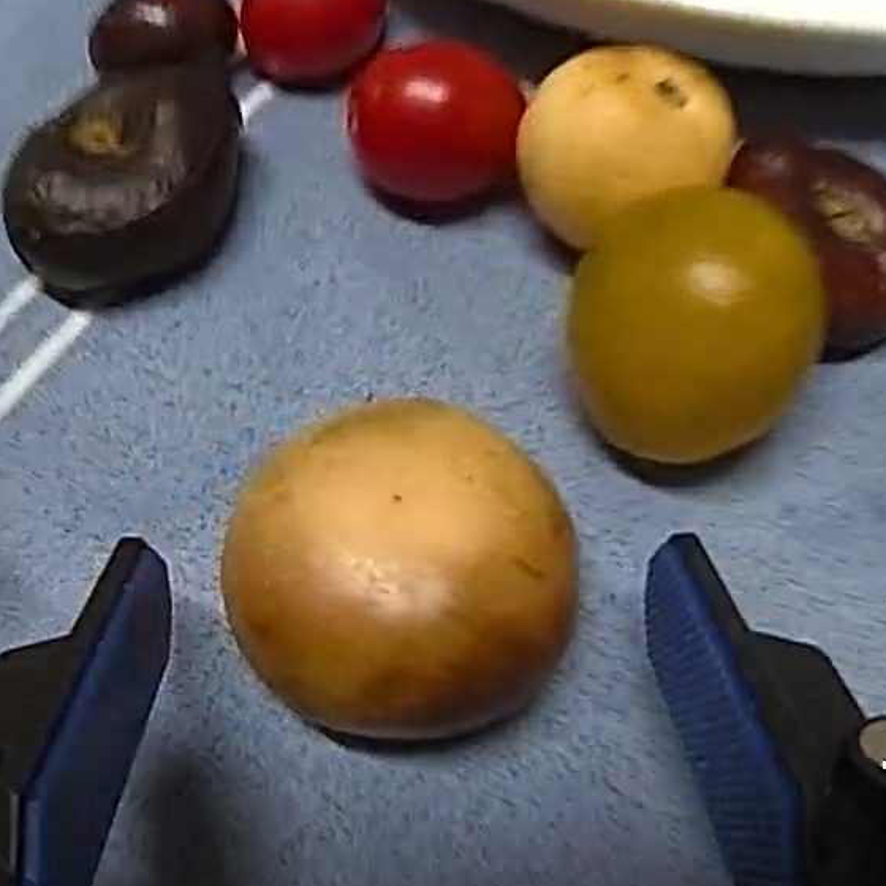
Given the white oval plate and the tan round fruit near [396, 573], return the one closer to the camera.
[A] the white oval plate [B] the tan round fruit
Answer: B
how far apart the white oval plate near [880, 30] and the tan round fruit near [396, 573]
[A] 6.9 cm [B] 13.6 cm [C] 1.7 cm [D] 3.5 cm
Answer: B
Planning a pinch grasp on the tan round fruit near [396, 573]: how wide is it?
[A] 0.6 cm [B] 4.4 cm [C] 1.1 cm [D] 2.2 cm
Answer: B
